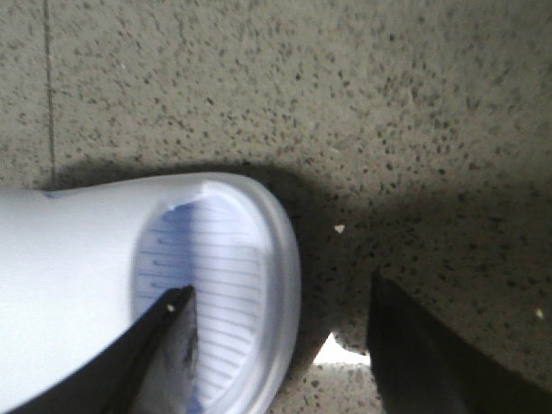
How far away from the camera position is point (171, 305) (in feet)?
0.33

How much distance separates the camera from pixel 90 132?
0.669 feet

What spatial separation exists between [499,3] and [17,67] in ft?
0.71

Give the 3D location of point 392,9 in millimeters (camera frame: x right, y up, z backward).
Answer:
(40, 67, -153)

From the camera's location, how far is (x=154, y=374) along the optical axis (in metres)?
0.09

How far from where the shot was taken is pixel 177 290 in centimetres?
11.1

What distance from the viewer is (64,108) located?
211 millimetres

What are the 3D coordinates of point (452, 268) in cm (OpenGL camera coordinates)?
(5.5, -1.9, -14.3)

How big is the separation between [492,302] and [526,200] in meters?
0.03

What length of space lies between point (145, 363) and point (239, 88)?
12.0 centimetres

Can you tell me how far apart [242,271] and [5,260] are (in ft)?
0.25

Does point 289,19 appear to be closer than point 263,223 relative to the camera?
No

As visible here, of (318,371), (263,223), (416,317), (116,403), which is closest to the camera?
(116,403)

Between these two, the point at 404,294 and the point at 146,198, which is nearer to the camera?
the point at 404,294

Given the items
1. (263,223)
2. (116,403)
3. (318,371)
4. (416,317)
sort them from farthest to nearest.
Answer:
(318,371) > (263,223) > (416,317) > (116,403)

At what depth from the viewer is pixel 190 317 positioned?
0.11 meters

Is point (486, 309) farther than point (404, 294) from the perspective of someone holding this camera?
Yes

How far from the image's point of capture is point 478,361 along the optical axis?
0.254 ft

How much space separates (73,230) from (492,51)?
0.473 ft

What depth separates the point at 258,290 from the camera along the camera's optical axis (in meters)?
0.14

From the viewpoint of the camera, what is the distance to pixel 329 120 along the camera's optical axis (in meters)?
0.16

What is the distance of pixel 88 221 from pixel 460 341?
114 millimetres

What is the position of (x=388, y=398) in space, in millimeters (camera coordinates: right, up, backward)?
(25, -43, -102)
